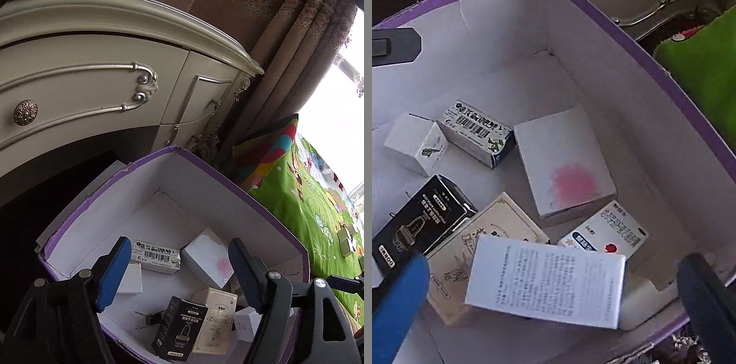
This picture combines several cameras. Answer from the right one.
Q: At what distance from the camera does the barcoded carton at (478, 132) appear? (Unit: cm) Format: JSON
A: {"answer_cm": 30.6}
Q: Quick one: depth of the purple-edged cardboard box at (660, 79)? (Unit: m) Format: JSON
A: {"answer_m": 0.223}
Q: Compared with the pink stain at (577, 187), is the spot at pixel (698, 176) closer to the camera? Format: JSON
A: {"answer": true}
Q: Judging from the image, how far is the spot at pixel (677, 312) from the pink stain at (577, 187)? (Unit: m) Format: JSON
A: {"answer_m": 0.129}
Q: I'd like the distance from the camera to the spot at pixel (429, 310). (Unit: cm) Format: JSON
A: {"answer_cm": 26.2}
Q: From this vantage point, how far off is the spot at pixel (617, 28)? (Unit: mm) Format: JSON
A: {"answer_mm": 240}
